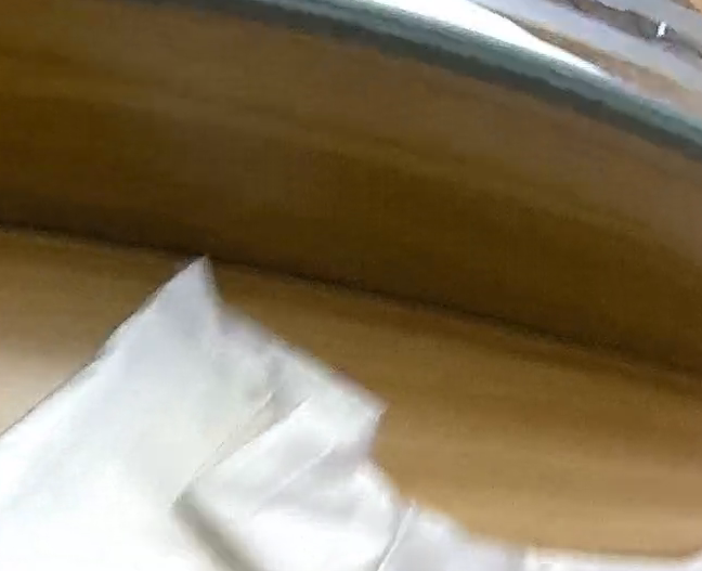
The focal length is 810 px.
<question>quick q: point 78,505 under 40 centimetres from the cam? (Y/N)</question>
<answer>Y</answer>
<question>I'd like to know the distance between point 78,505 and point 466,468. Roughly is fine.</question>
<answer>16 centimetres</answer>
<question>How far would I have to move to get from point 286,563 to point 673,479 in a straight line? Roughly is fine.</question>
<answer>22 centimetres</answer>
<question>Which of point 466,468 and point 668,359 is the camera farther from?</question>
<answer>point 668,359</answer>
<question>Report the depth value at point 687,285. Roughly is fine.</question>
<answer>37 centimetres</answer>
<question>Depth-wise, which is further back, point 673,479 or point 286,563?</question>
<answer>point 673,479</answer>
